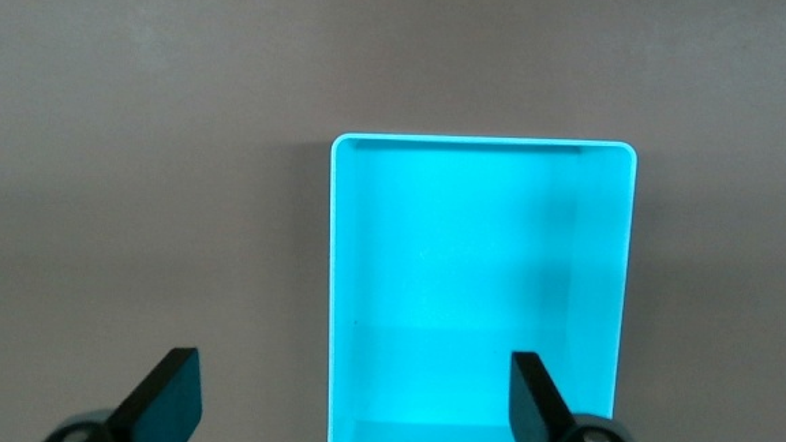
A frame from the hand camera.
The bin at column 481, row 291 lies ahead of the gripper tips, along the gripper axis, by 35.6 centimetres.
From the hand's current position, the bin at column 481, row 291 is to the right.
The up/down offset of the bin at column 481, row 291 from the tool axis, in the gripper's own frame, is 10.4 centimetres down.
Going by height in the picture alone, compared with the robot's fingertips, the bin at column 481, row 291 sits higher.
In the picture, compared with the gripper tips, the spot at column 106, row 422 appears lower.
